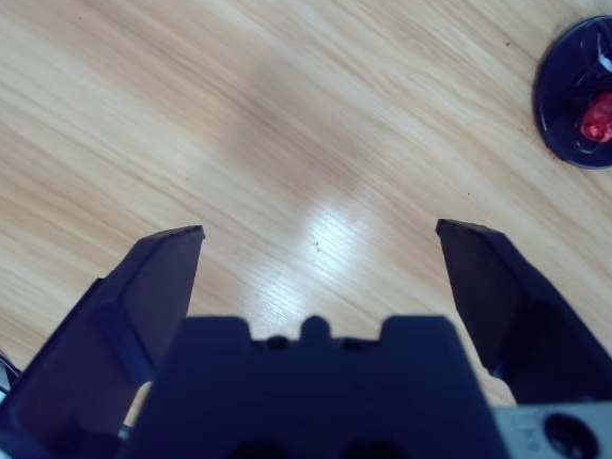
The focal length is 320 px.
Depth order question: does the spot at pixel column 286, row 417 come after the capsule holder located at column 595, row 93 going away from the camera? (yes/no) no
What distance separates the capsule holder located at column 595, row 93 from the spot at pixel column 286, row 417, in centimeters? Best guess: 29.2 cm.
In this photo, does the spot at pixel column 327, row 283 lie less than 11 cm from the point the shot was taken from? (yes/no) no
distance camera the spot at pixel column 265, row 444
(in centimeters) It's about 3.9 cm away.
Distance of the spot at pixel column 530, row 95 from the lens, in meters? Approximately 0.237 m.
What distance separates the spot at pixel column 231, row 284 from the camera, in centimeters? Estimated at 25.8 cm.
